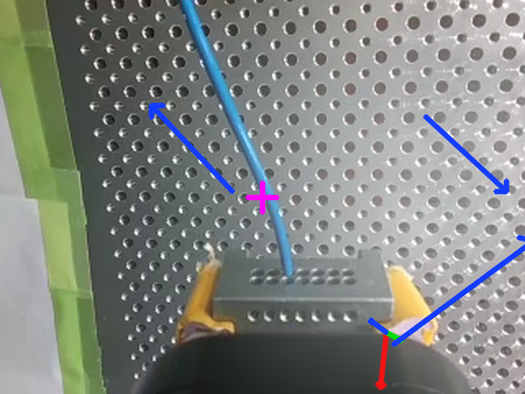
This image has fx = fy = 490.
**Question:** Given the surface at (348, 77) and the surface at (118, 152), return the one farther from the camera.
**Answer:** The surface at (118, 152).

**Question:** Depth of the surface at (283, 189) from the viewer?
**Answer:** 14.7 in.

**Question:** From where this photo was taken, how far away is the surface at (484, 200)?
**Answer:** 13.4 in.

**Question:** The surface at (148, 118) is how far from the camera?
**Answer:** 14.8 in.

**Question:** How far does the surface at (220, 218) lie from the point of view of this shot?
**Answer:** 15.5 in.

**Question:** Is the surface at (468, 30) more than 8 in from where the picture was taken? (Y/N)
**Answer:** Y.

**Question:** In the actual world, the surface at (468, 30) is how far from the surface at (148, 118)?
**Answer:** 9.1 in.

